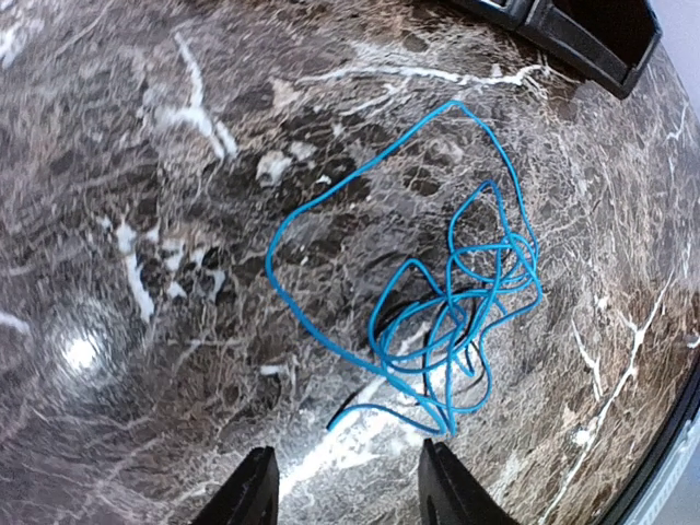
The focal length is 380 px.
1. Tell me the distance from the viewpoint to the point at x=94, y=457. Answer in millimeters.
116
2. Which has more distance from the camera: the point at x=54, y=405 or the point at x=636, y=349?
point at x=636, y=349
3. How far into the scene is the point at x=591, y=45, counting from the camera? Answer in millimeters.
181
